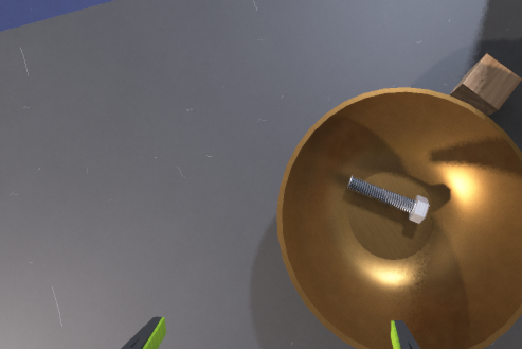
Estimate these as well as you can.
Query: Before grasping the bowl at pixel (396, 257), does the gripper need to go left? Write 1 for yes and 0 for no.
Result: 0
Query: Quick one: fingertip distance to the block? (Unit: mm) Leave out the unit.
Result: 204
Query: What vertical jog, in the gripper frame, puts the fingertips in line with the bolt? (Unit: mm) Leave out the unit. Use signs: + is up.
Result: 14
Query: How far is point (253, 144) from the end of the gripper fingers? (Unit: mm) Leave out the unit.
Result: 145
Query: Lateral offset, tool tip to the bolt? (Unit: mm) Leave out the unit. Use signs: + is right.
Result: 66
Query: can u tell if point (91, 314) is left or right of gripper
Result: left
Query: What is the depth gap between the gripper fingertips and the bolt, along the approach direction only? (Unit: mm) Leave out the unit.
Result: 104
